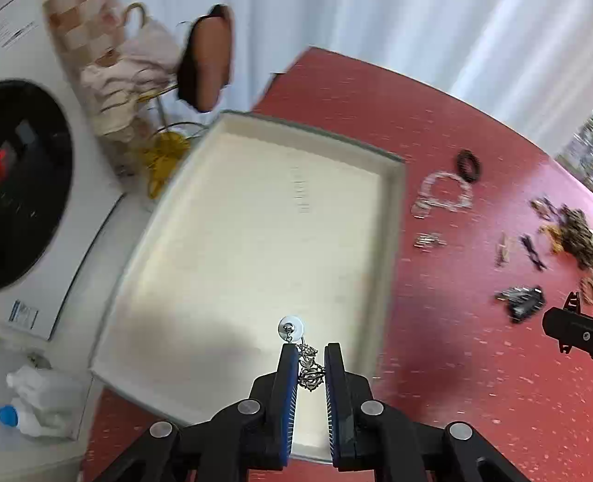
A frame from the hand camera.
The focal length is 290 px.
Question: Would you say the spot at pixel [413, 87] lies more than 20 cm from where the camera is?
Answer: yes

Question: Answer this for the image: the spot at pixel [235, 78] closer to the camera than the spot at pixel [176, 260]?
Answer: no

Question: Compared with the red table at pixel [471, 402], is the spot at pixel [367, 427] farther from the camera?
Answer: no

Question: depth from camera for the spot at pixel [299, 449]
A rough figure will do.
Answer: 17 cm

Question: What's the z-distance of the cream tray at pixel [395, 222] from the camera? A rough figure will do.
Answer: 24 cm

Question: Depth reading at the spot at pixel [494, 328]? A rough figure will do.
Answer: 24 cm

